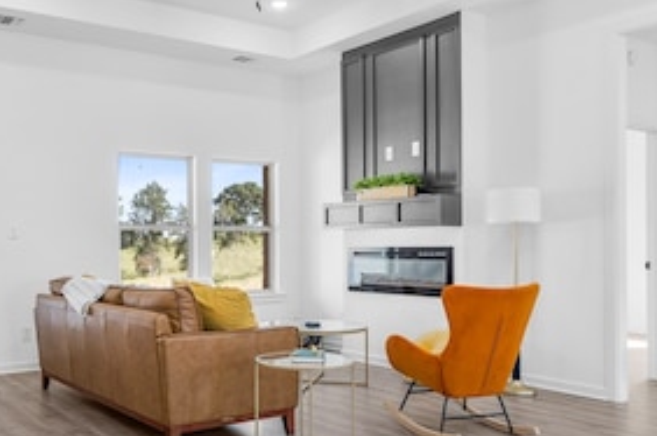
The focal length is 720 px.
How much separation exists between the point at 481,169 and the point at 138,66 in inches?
134

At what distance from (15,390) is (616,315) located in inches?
179

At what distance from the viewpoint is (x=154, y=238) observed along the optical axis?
7104 mm

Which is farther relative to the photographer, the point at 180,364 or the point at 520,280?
the point at 520,280

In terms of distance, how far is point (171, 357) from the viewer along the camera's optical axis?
3.72 metres

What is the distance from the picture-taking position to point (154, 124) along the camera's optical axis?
7.11m

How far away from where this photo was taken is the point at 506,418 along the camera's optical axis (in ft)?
14.3

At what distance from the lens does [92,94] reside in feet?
21.9

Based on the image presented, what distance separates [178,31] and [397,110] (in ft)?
7.02

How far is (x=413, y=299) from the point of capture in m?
6.57

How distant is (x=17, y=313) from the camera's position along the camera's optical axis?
6.06 meters

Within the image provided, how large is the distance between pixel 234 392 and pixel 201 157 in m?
3.91

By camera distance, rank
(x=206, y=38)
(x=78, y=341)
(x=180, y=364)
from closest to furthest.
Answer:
(x=180, y=364)
(x=78, y=341)
(x=206, y=38)

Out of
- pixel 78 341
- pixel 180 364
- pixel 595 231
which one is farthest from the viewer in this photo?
pixel 595 231

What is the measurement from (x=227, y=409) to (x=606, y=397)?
116 inches

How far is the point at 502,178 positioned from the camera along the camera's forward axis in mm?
6210

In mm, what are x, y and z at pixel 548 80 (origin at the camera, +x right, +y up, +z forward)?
(1672, 1059, 5931)

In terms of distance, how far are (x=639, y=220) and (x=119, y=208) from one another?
20.6ft

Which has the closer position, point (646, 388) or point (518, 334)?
point (518, 334)

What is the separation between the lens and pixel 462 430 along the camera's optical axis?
4.46 m

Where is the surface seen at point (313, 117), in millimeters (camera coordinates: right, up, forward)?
(-209, 1116, 8164)

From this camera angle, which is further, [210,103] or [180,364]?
[210,103]

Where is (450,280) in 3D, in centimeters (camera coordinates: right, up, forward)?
(100, -55, 627)
